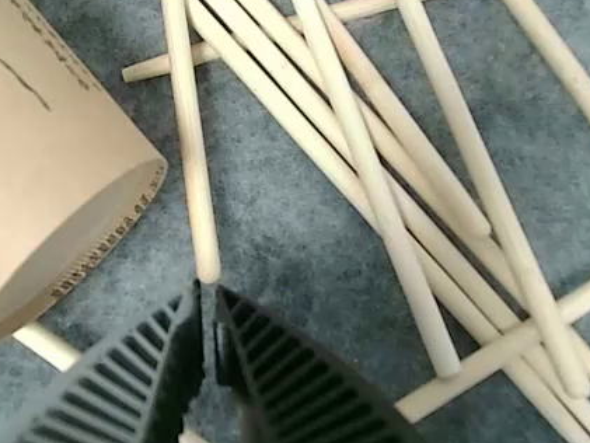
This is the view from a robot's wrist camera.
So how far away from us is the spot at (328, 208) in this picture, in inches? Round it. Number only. 6
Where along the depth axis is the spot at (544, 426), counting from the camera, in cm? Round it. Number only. 14
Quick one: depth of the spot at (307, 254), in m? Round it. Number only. 0.15
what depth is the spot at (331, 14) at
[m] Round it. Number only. 0.15
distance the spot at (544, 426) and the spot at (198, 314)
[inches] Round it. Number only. 3
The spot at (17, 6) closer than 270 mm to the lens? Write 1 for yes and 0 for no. 1
